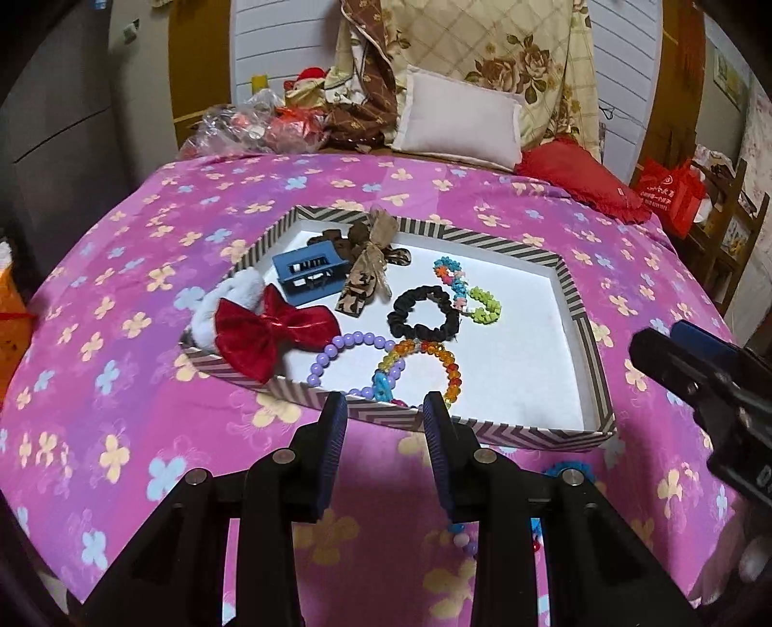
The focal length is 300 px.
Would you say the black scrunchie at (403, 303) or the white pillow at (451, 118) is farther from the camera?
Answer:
The white pillow
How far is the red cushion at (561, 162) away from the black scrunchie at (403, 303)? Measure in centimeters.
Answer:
Approximately 74.2 centimeters
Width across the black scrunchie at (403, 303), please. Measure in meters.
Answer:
Approximately 0.064 meters
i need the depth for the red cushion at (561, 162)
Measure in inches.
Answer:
Approximately 25.0 inches
